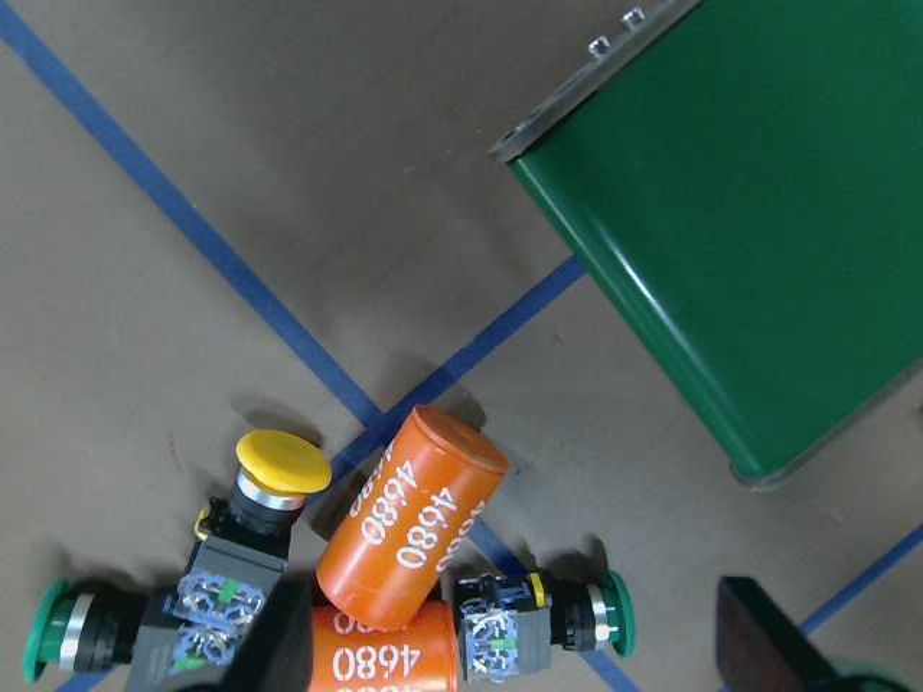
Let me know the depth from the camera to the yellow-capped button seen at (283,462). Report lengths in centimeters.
about 26 cm
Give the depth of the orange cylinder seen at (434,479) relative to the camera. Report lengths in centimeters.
about 24 cm
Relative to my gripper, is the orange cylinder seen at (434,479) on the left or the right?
left
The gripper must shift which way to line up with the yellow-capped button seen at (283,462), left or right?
left
